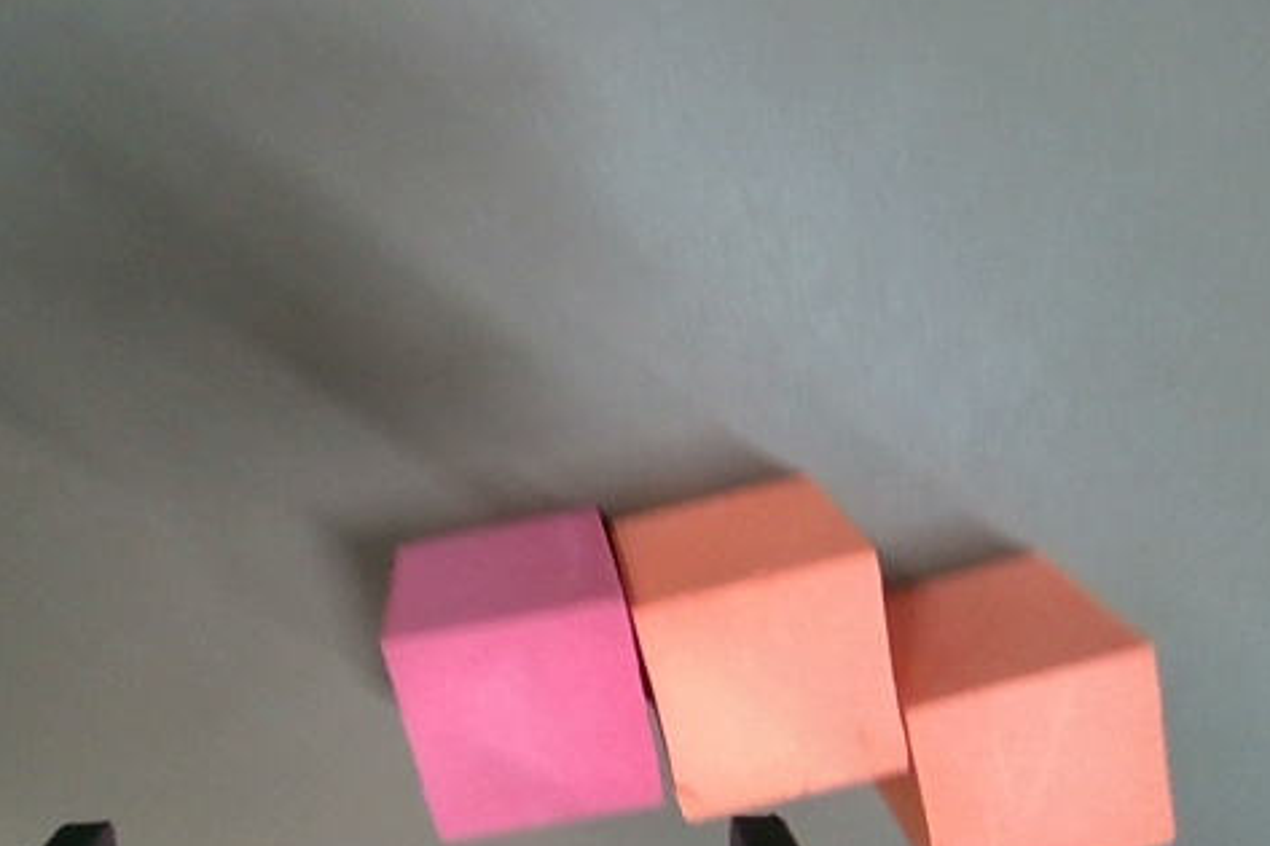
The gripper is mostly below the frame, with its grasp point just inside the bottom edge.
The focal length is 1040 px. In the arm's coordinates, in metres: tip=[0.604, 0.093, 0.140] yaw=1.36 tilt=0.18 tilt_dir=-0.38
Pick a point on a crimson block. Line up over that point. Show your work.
Crimson block: at (519, 675)
Going straight down, the gripper lands at: (466, 519)
Gap right in the picture ≈ 0.015 m
Gap up in the picture ≈ -0.019 m
Picture right, in the arm's axes = (cos(yaw), sin(yaw)) = (cos(1.36), sin(1.36)) = (0.209, 0.978)
Picture up, in the arm's axes = (-sin(yaw), cos(yaw)) = (-0.978, 0.209)
Move = gap right × picture right + gap up × picture up = 0.015 × (0.209, 0.978) + (-0.019) × (-0.978, 0.209) = (0.022, 0.011) m
New position = tip + move = (0.604, 0.093) + (0.022, 0.011) = (0.626, 0.104) m
Length of the move = √(0.022² + 0.011²) = 0.025 m
Lined up to begin with (within 0.02 m)? 0.025 ≥ 0.02, so no
